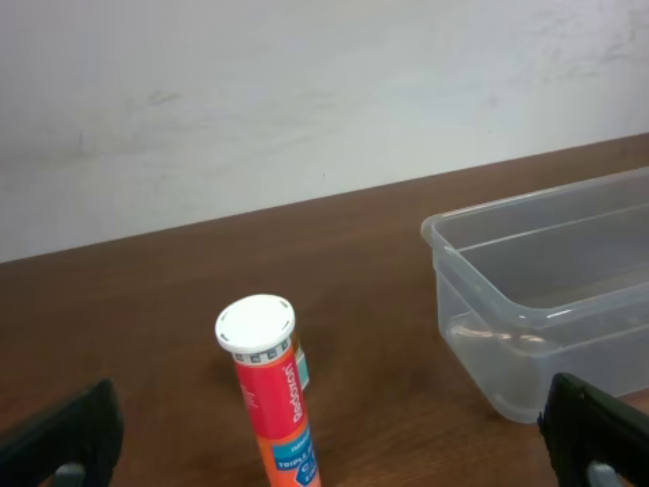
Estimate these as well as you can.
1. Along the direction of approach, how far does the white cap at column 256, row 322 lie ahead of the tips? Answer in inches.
3.1
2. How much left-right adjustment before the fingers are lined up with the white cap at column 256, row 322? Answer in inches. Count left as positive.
1.3
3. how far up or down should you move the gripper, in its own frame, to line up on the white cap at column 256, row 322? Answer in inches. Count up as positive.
-1.5
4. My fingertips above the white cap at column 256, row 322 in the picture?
no
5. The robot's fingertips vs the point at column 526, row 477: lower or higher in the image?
higher
